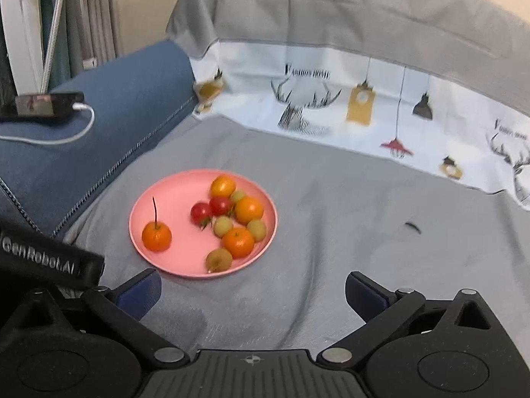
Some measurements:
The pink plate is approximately 19.6 centimeters in width.
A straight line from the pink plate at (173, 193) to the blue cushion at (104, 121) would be 16.0 centimeters long.
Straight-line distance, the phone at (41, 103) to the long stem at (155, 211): 24.7 centimeters.
